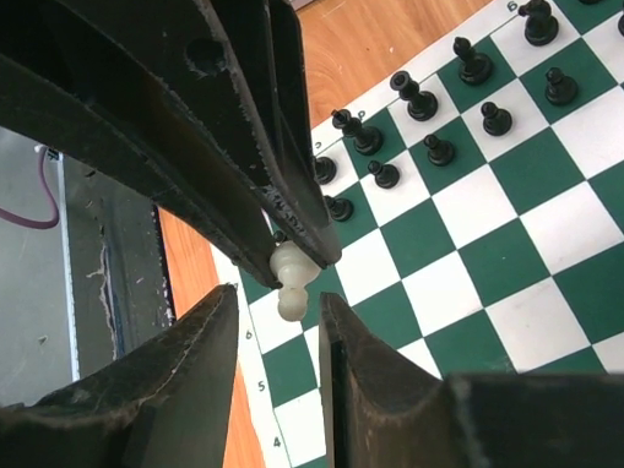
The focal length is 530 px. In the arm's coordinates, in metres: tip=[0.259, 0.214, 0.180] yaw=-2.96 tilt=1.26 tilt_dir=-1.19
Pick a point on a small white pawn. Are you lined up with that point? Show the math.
Small white pawn: at (293, 266)
Going straight down, the gripper lands at: (455, 353)
Gap right in the image ≈ 0.003 m
Gap up in the image ≈ 0.011 m
Image right, in the arm's axes = (cos(yaw), sin(yaw)) = (cos(-2.96), sin(-2.96)) = (-0.984, -0.181)
Image up, in the arm's axes = (-sin(yaw), cos(yaw)) = (0.181, -0.984)
Move = gap right × image right + gap up × image up = 0.003 × (-0.984, -0.181) + 0.011 × (0.181, -0.984) = (-0.001, -0.011) m
Goal = tip + move = (0.259, 0.214) + (-0.001, -0.011) = (0.258, 0.203) m
Length of the move = √((-0.001)² + (-0.011)²) = 0.011 m
Lined up (within 0.02 m)? 0.011 < 0.02, so yes
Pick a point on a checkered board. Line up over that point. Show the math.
Checkered board: at (603, 248)
Going straight down, the gripper lands at: (455, 353)
Gap right in the image ≈ 0.078 m
Gap up in the image ≈ 0.045 m
Image right, in the arm's axes = (cos(yaw), sin(yaw)) = (cos(-2.96), sin(-2.96)) = (-0.984, -0.181)
Image up, in the arm's axes = (-sin(yaw), cos(yaw)) = (0.181, -0.984)
Move = gap right × image right + gap up × image up = 0.078 × (-0.984, -0.181) + 0.045 × (0.181, -0.984) = (-0.069, -0.058) m
Goal = tip + move = (0.259, 0.214) + (-0.069, -0.058) = (0.190, 0.156) m
Length of the move = √((-0.069)² + (-0.058)²) = 0.090 m
Lined up already (within 0.02 m)? 0.090 ≥ 0.02, so no
